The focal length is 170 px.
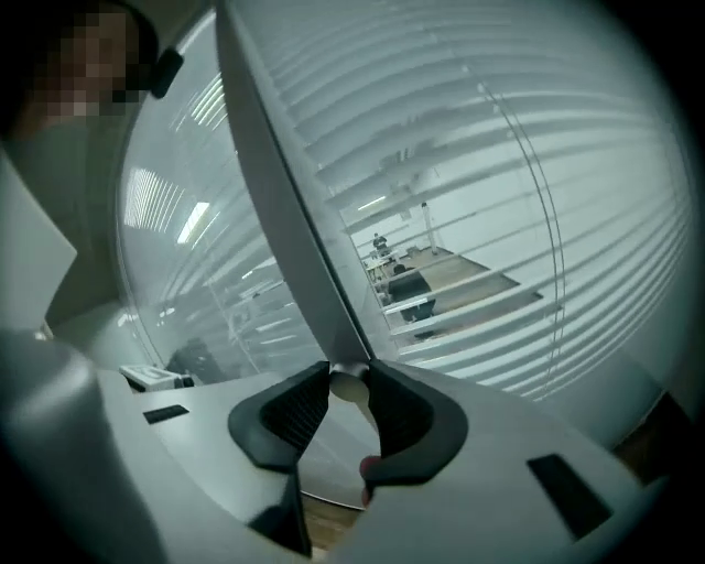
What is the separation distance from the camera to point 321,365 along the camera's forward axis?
95 mm

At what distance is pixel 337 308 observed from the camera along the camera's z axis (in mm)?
105

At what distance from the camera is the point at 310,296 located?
9.3 cm

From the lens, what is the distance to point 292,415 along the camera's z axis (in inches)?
2.50

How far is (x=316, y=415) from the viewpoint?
8.1 centimetres

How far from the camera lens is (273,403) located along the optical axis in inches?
2.18

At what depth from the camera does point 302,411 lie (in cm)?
7.0

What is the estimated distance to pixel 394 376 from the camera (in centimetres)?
7.4
